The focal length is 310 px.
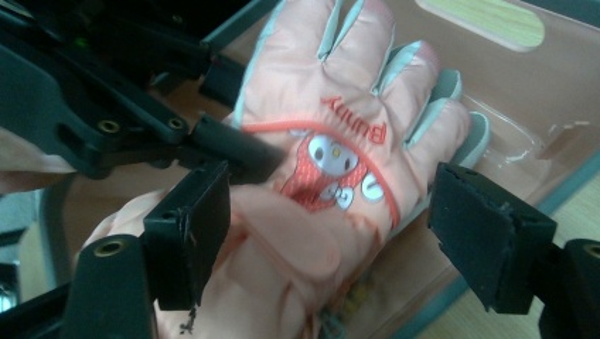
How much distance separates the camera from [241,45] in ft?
0.69

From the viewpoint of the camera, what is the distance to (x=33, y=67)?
0.09 m

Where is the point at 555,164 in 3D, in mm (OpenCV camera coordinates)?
(148, -3, 176)

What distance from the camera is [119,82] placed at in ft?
0.34

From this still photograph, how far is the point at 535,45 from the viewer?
15.5 centimetres

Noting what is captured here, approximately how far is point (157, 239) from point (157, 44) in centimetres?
12.0

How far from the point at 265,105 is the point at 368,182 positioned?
0.187ft

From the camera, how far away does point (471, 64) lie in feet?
0.64

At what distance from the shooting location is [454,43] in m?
0.20

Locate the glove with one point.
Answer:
[340, 141]

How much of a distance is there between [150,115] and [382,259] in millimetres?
152

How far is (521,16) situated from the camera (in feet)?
0.51

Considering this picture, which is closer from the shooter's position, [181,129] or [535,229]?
[535,229]

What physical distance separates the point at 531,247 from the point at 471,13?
167mm

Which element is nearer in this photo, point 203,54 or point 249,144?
point 249,144

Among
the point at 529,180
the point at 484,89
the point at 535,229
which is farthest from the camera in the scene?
the point at 484,89

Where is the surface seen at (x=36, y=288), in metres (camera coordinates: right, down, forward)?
(-0.230, 0.104, 0.268)

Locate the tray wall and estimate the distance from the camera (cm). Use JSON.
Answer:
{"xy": [495, 151], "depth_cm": 19.1}

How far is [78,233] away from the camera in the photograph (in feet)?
0.59
